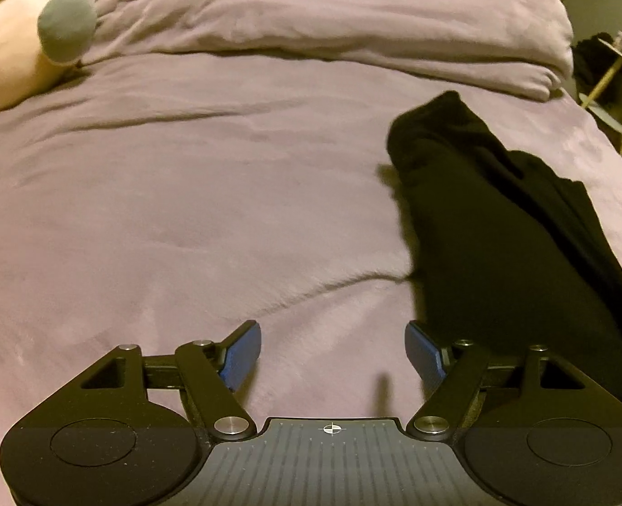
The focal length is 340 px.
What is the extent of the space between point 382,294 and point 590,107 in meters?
2.14

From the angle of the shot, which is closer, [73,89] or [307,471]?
[307,471]

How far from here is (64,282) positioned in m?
0.19

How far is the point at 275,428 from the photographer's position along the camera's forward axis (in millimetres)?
63

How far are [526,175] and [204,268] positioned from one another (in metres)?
0.27

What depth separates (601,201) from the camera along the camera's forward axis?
0.32 meters

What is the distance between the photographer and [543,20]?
41.1 centimetres

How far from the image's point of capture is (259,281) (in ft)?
0.70

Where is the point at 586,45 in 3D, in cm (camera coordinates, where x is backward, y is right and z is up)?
(-133.5, 178.1, 135.7)

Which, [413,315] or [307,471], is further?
[413,315]

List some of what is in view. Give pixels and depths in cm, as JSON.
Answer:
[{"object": "mauve bed cover", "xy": [171, 198], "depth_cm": 25.0}, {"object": "bunched duvet", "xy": [353, 21], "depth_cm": 42.1}]

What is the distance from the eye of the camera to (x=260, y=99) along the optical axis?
1.157 ft

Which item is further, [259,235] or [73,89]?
[73,89]

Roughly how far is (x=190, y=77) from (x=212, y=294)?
0.33 metres

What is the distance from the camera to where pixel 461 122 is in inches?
9.77

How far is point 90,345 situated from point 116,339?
0.062 feet

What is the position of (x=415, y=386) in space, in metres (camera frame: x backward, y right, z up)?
(-0.177, 0.059, -0.076)

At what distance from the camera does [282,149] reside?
300 mm
